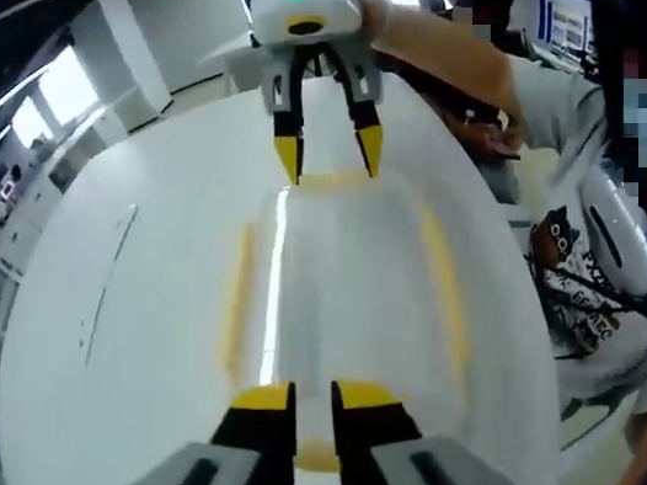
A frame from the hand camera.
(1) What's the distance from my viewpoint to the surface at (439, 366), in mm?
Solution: 187 mm
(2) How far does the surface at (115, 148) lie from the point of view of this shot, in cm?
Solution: 66.6 cm
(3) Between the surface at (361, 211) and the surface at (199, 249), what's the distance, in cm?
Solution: 20.5 cm
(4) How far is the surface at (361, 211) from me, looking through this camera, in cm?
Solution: 30.1 cm
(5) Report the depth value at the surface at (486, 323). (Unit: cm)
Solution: 20.1 cm
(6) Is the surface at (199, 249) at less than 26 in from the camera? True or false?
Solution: True
